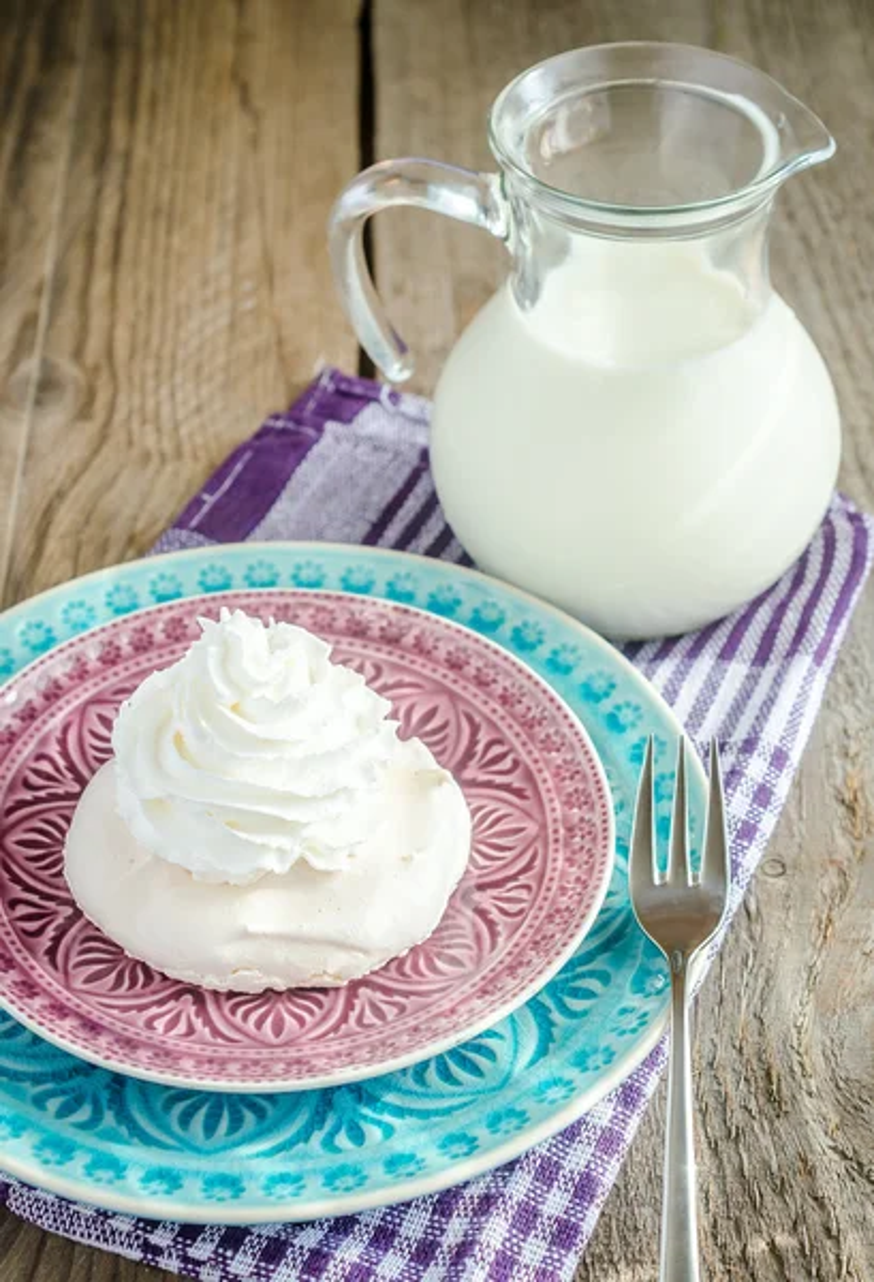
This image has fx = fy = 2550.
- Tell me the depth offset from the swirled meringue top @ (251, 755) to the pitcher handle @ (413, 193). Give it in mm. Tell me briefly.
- Estimated 90 mm.
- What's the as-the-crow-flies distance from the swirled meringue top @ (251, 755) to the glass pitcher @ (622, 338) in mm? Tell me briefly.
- Straight line: 169 mm.
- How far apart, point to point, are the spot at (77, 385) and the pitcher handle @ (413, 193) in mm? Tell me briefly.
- Estimated: 204 mm.
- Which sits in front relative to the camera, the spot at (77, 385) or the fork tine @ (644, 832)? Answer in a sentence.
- I'd say the fork tine @ (644, 832).
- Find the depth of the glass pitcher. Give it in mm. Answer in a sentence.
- It's roughly 687 mm from the lens.
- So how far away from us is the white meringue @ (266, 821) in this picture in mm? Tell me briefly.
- 592 mm or so.
